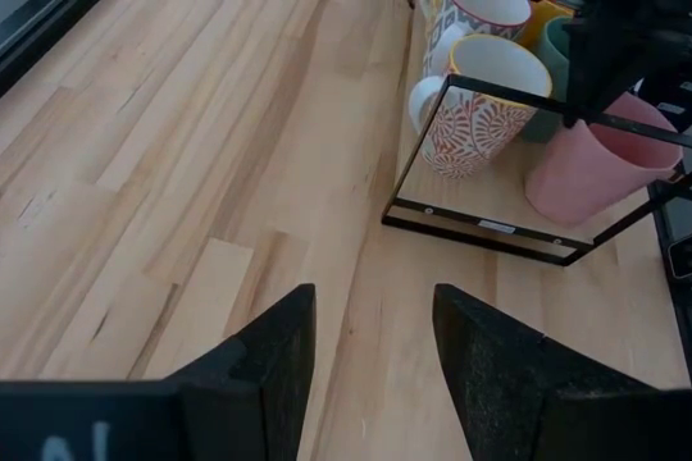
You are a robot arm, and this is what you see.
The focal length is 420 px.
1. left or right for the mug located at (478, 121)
right
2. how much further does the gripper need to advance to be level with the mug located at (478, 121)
around 24.1 cm
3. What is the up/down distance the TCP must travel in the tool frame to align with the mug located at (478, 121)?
up by 2.8 cm
